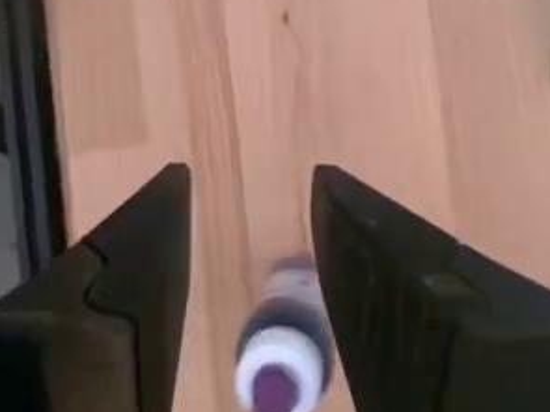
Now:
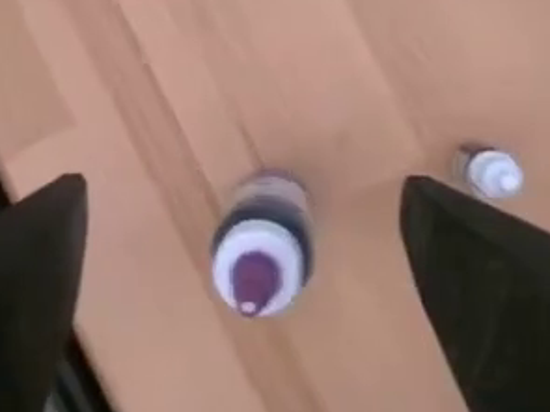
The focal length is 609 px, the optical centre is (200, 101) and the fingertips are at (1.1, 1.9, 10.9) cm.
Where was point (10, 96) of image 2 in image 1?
[96, 94]
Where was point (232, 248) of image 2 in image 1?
[262, 355]
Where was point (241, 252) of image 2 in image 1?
[270, 363]
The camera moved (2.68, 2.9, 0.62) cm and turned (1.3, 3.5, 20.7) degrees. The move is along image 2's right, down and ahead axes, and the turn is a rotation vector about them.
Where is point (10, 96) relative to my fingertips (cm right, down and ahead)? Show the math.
In image 1: (96, 94)
Lens distortion: small
Without the rotation = (96, 94) rotated by (-1.3, -3.5, -20.7) degrees = (65, 152)
Disparity in y = 152 - 96 = 56 px
Pixels from centre = 152 - 101 = 51 px
Depth = (focal length * move down - pixels from centre * move ahead) / disparity = (609 * 2.9 - 51 * 0.62) / 56 = (1766.1 - 31.62) / 56 = 1734.48 / 56 = 31.0 cm
Right of the camera = (x - centre x) * depth / focal length = (10 - 200) * 31.0 / 609 = -9.7 cm
Down from the camera = (y - centre y) * depth / focal length = (96 - 101) * 31.0 / 609 = -0.3 cm
Offset = (right, down, depth) - fingertips = (-9.7, -0.3, 31.0) - (1.1, 1.9, 10.9) = (-10.8, -2.2, 20.1) cm
Is that point where the fingertips would close? no
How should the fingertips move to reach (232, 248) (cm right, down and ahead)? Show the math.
In image 1: (262, 355)
Lens distortion: small
Without the rotation = (262, 355) rotated by (-1.3, -3.5, -20.7) degrees = (314, 337)
Disparity in y = 337 - 248 = 89 px
Pixels from centre = 337 - 101 = 236 px
Depth = (focal length * move down - pixels from centre * move ahead) / disparity = (609 * 2.9 - 236 * 0.62) / 89 = (1766.1 - 146.32) / 89 = 1619.78 / 89 = 18.2 cm
Right of the camera = (x - centre x) * depth / focal length = (232 - 200) * 18.2 / 609 = 1.0 cm
Down from the camera = (y - centre y) * depth / focal length = (248 - 101) * 18.2 / 609 = 4.4 cm
Offset = (right, down, depth) - fingertips = (1.0, 4.4, 18.2) - (1.1, 1.9, 10.9) = (-0.1, 2.5, 7.3) cm
Is that point where the fingertips would close? no
